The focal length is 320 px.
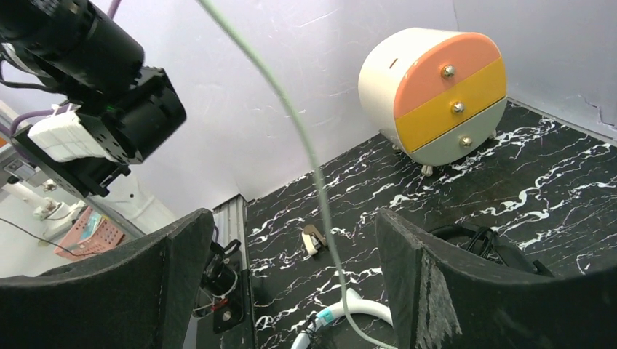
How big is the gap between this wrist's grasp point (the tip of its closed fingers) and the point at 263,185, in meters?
0.793

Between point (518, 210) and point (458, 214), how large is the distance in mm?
93

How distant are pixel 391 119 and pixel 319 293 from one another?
342mm

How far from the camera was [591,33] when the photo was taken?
50.5 centimetres

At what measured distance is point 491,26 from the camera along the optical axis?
2.297 feet

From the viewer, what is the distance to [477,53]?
53.3cm

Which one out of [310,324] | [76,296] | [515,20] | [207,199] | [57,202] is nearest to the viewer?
[76,296]

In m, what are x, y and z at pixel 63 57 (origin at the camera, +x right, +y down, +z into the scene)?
(-0.180, -0.089, 0.229)

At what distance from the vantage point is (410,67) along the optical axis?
0.522 meters

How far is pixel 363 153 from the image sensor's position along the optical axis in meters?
0.832

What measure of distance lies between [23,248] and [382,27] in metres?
1.497

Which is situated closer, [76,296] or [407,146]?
[76,296]

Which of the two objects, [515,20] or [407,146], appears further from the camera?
[515,20]

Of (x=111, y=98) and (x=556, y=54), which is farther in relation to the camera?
(x=556, y=54)

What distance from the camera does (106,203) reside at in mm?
510

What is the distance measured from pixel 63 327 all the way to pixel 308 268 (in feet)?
1.951

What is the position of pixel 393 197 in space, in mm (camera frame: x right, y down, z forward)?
(179, 42, 666)

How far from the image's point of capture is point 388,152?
0.785m

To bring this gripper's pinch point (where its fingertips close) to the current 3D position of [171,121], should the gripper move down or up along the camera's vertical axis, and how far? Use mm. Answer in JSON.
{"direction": "up", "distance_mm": 74}

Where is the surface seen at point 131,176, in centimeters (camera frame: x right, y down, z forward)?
(-29.8, -0.2, 52.6)

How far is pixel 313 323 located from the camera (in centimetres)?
49.8

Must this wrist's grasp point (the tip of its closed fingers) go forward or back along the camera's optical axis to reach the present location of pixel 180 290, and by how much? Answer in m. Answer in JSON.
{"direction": "back", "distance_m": 0.043}

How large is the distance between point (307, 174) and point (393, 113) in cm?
37.4

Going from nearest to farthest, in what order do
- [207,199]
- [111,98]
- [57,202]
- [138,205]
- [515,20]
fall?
[111,98]
[138,205]
[515,20]
[207,199]
[57,202]

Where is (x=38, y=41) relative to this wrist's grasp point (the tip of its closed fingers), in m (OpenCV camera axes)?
(-0.175, -0.110, 0.062)

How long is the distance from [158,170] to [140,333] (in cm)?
85.2

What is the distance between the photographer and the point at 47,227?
1.291 meters
